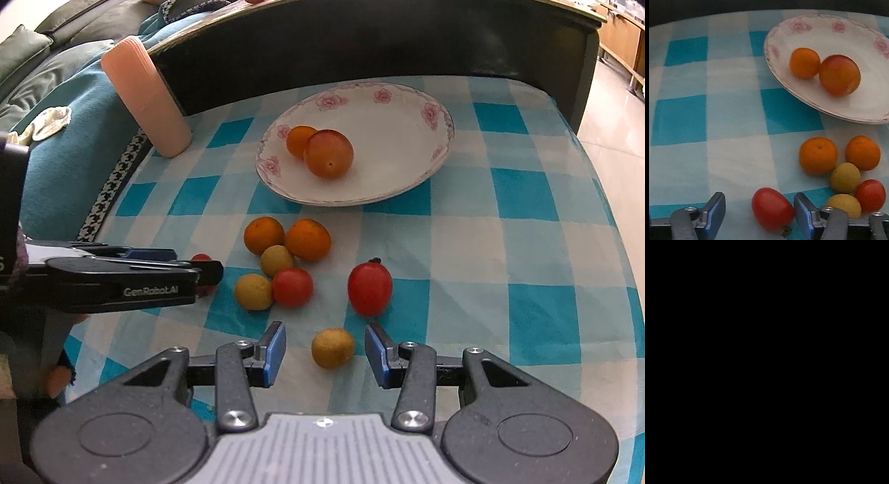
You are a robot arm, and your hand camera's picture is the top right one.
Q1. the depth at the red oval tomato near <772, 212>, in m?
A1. 0.142 metres

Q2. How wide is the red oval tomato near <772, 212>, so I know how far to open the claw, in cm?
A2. 3.0 centimetres

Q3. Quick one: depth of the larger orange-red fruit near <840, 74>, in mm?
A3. 201 millimetres

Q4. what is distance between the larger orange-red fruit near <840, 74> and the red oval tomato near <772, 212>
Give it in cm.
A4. 14.3 centimetres

